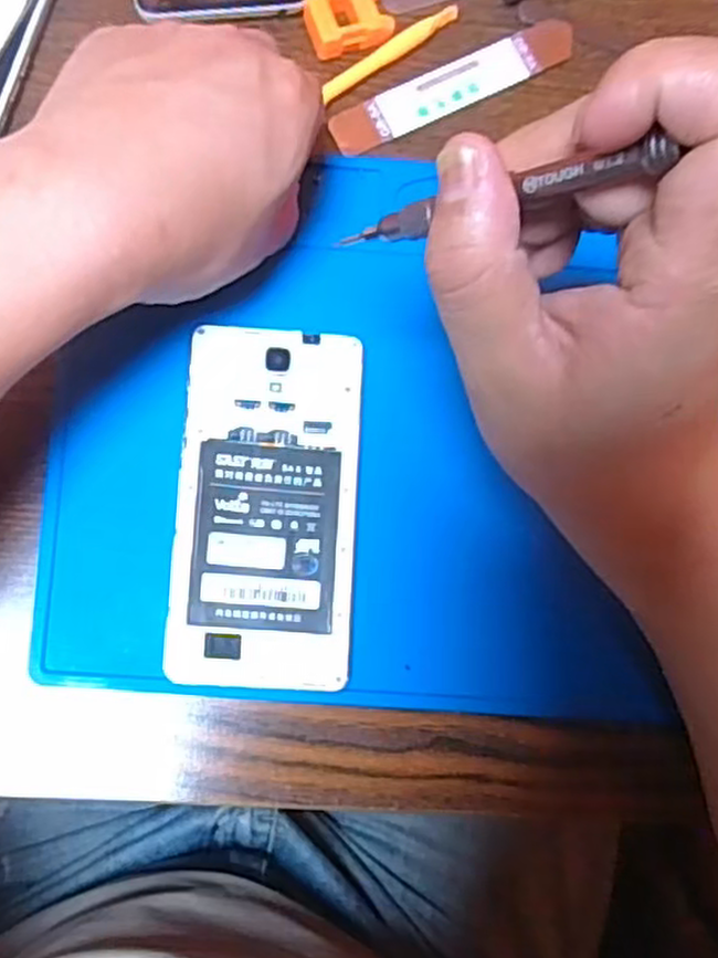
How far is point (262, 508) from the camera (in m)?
0.311
